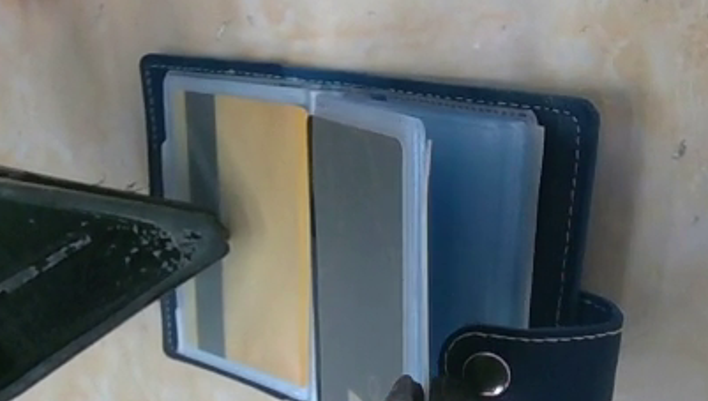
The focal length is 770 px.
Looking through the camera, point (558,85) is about 17.3 centimetres away.
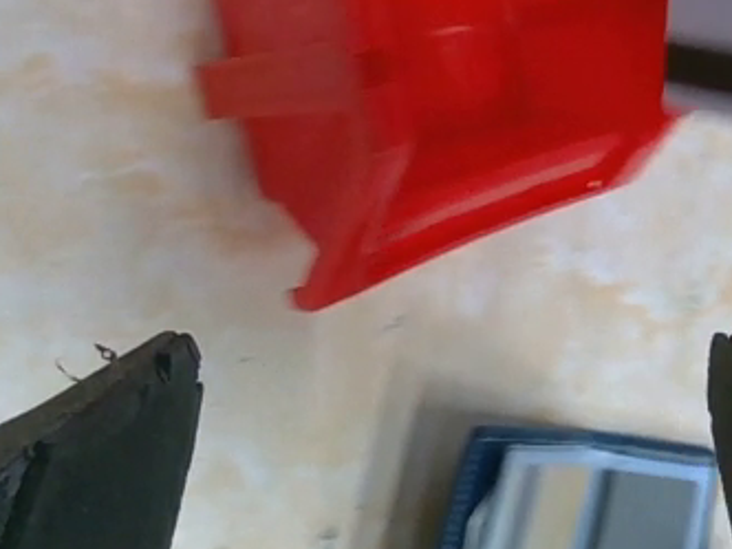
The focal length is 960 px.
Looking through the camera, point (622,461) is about 32.9 centimetres away.
